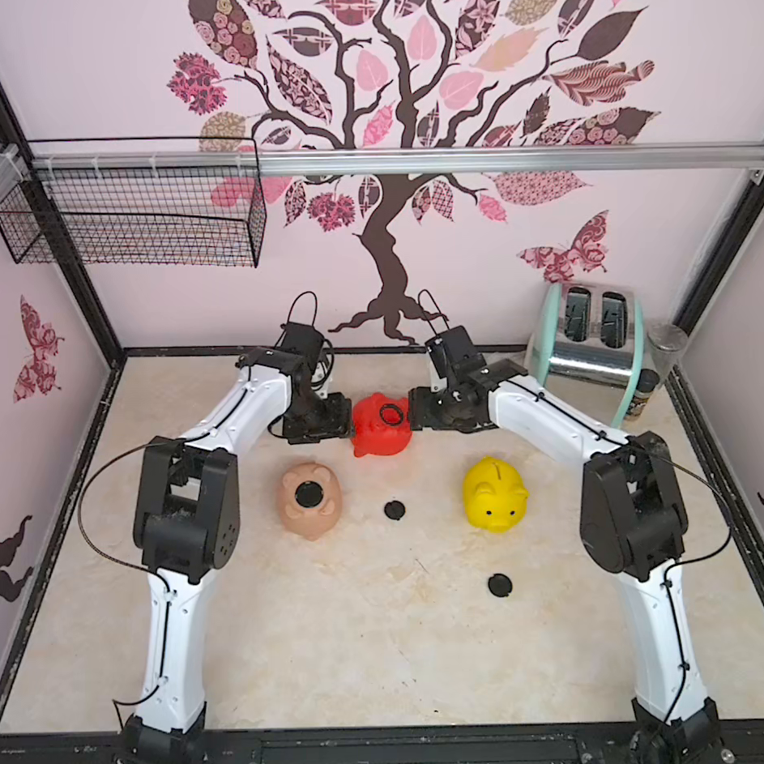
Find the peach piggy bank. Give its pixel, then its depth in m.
(310, 497), 0.908 m
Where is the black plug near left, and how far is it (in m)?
(309, 492), 0.913 m
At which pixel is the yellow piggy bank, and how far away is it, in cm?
(496, 500), 91.4 cm
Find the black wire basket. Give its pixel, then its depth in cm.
(190, 218), 81.5 cm
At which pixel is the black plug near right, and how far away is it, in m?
(501, 586), 0.908 m
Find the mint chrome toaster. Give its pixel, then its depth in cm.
(599, 330), 100.3 cm
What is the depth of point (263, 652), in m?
0.851
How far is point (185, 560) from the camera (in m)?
0.597
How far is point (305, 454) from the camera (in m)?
1.073
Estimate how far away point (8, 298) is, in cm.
87.2
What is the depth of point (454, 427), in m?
0.895
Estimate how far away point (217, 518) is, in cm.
58.1
